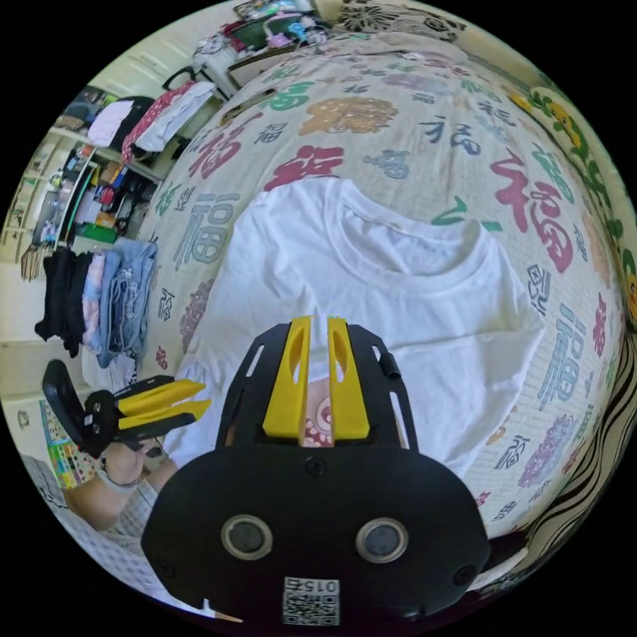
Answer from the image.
* **nearer to lens (the point at (x=482, y=292) / the point at (x=203, y=213)):** point at (x=482, y=292)
* **camera range to the point at (x=318, y=259) (inches):** 7.6
* **the point at (x=482, y=292)–the point at (x=390, y=213) distance (inches):** 5.0
* **the point at (x=266, y=235) → the point at (x=418, y=192) length (inches):** 7.4
* **the point at (x=266, y=235) z distance from camera (inches):** 8.3
